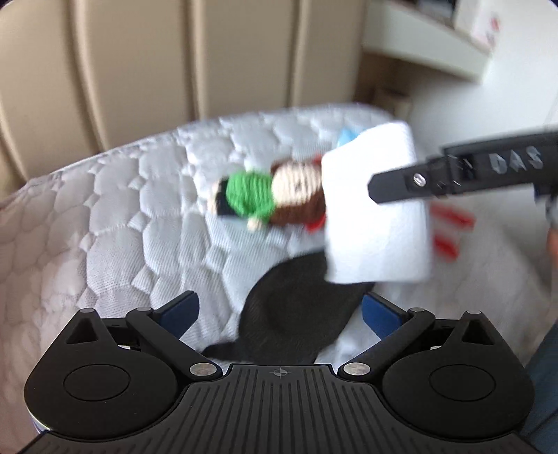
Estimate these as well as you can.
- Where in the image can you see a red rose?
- I can't spot any red rose.
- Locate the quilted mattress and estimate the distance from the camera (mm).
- (x=115, y=217), 250 millimeters
